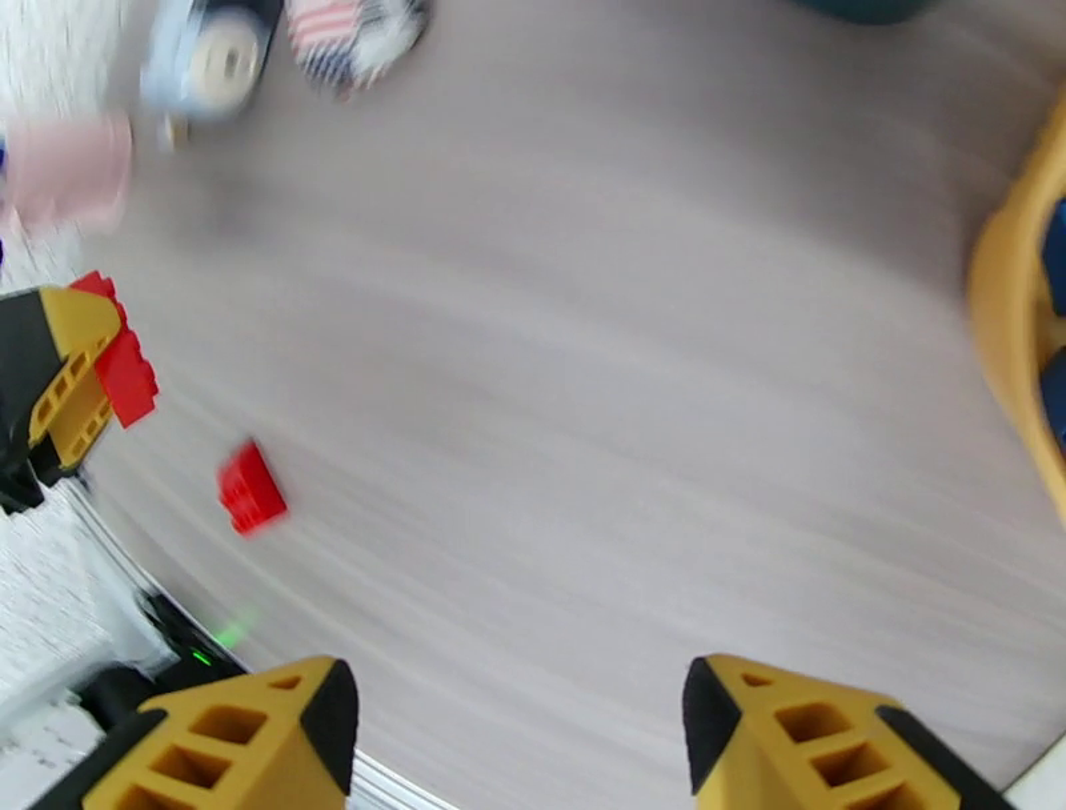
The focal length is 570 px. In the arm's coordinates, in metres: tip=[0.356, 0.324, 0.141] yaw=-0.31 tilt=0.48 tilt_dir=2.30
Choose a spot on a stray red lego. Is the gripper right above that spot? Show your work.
Stray red lego: at (249, 493)
Spot straight below the gripper: (678, 466)
Offset right in the picture ≈ -0.223 m
Offset up in the picture ≈ -0.041 m
Picture right, in the arm's axes = (cos(yaw), sin(yaw)) = (cos(-0.31), sin(-0.31)) = (0.952, -0.305)
Picture up, in the arm's axes = (-sin(yaw), cos(yaw)) = (0.305, 0.952)
Move = offset right · picture right + offset up · picture up = -0.223 · (0.952, -0.305) + (-0.041) · (0.305, 0.952) = (-0.225, 0.029) m
Goal = tip + move = (0.356, 0.324) + (-0.225, 0.029) = (0.131, 0.353) m
Distance to move = √((-0.225)² + 0.029²) = 0.227 m
Lined up (within 0.02 m)? 0.227 ≥ 0.02, so no
